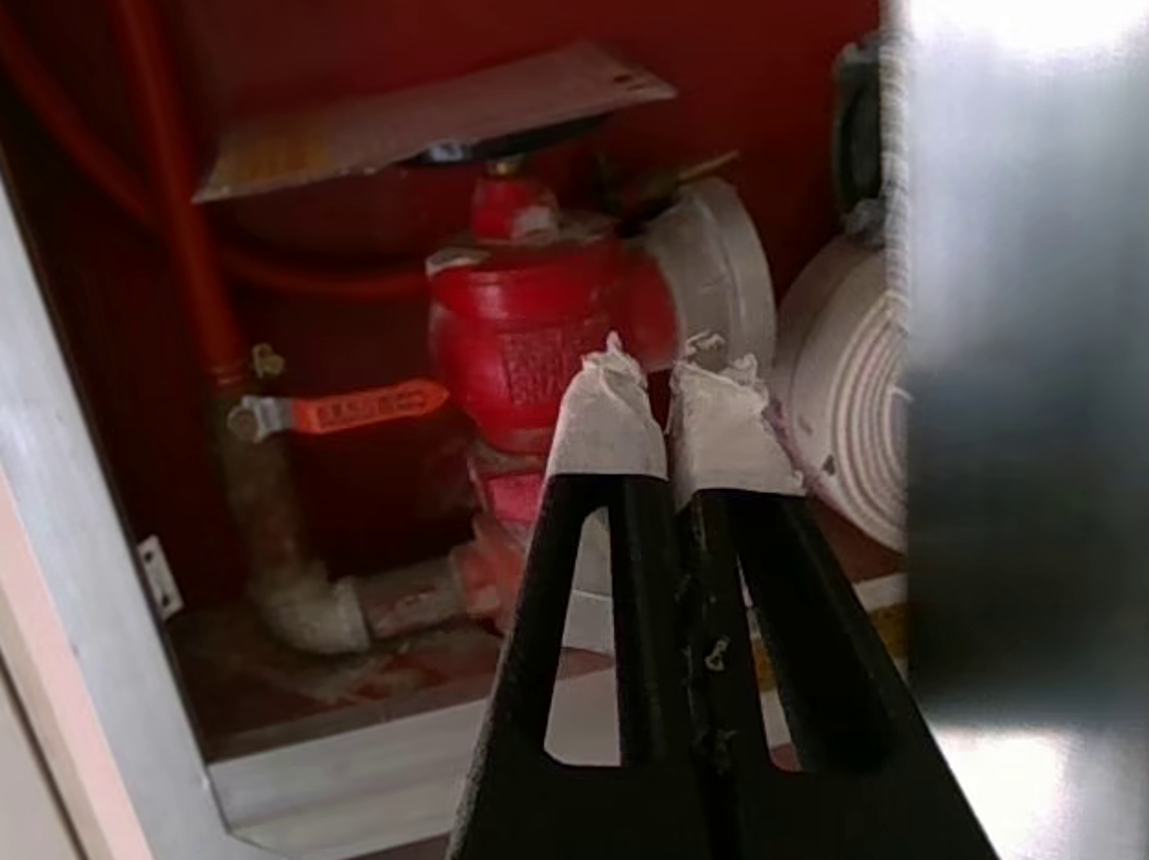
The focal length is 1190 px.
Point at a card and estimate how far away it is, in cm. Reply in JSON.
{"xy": [429, 120], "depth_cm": 52.4}
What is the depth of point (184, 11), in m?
0.566
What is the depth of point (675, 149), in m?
0.636
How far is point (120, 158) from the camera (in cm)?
55.2
